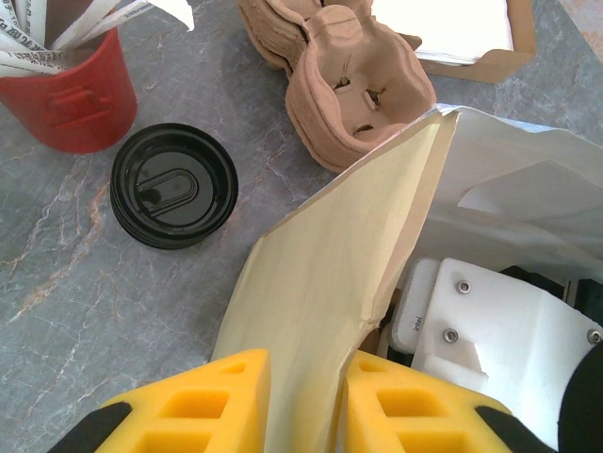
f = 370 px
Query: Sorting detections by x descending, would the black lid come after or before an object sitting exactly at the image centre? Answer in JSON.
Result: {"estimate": "after"}
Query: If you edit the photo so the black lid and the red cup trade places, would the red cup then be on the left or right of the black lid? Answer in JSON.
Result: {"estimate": "right"}
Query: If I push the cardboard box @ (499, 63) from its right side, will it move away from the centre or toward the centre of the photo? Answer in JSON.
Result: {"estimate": "toward the centre"}
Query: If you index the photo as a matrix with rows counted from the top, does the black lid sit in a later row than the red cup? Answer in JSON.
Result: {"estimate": "yes"}
